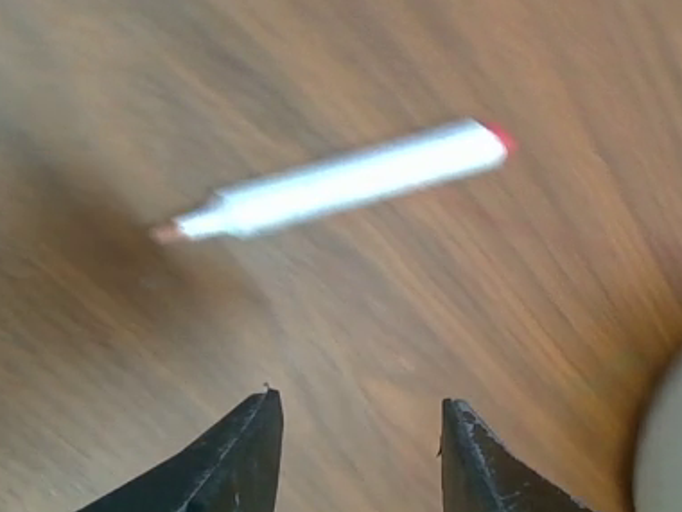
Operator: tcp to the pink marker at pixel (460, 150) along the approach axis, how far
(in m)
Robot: 0.101
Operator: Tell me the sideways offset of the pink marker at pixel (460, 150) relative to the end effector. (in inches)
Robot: right: 1.1
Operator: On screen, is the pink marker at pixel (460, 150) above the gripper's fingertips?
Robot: yes
